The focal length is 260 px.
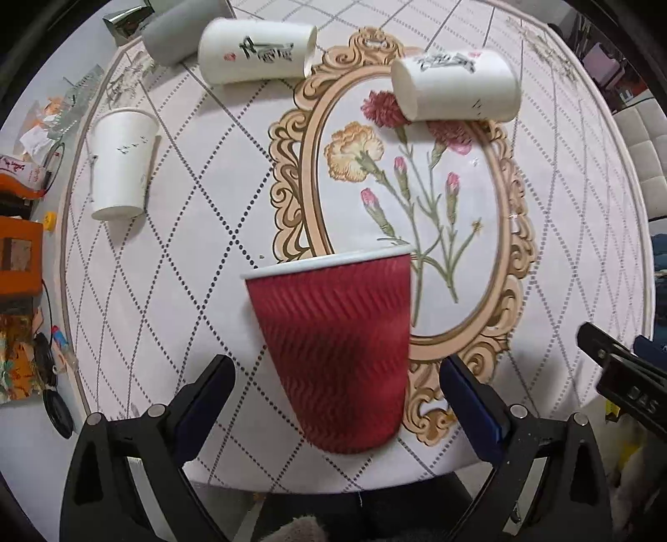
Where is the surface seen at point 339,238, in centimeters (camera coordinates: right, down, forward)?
(0.3, -3.0, 17.5)

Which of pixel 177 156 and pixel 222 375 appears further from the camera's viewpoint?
pixel 177 156

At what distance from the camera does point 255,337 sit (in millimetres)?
177

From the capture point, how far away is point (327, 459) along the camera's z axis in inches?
6.89

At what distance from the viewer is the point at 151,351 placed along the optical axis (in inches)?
7.09

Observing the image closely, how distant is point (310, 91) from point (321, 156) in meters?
0.072

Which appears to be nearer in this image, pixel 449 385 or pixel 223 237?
pixel 449 385

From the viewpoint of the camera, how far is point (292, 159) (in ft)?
0.579

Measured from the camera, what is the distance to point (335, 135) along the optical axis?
0.575 feet

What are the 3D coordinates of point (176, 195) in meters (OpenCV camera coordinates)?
(-0.135, -0.074, 0.180)

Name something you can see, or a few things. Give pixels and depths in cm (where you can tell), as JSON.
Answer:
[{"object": "round table", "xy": [175, 234], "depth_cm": 18.0}, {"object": "ribbed red cup", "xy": [334, 350]}]

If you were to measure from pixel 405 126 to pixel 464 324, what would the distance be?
6.38 inches

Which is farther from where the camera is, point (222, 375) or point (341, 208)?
point (341, 208)

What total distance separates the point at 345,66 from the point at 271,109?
0.083 metres

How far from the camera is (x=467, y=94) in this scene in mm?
124

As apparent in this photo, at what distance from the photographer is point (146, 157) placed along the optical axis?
0.158 m

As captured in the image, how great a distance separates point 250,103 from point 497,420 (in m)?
0.267

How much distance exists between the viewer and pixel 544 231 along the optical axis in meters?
0.169
